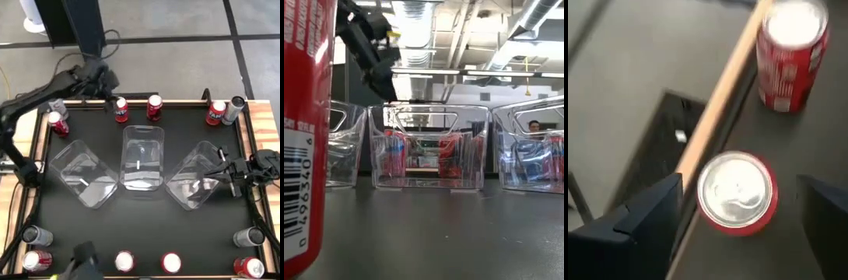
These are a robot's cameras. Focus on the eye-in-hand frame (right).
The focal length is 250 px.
Operator: How far is the red can at (737, 193) beyond where the jaws currently end, along the gripper axis?
Robot: 7.3 cm
Operator: How much up or down, in end-effector terms, separates the jaws' aim from the red can at (737, 193)?
Robot: 4.8 cm down
